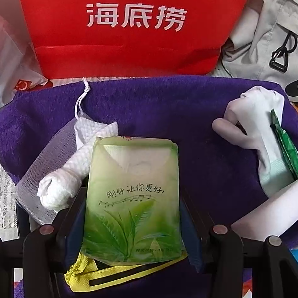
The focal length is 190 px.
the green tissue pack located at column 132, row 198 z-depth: 10.4 centimetres
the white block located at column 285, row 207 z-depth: 13.1 centimetres
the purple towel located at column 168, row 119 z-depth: 20.8 centimetres
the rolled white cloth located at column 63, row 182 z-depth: 12.1 centimetres
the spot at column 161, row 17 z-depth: 15.7 centimetres
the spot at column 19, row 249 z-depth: 6.3 centimetres
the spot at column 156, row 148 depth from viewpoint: 11.9 centimetres
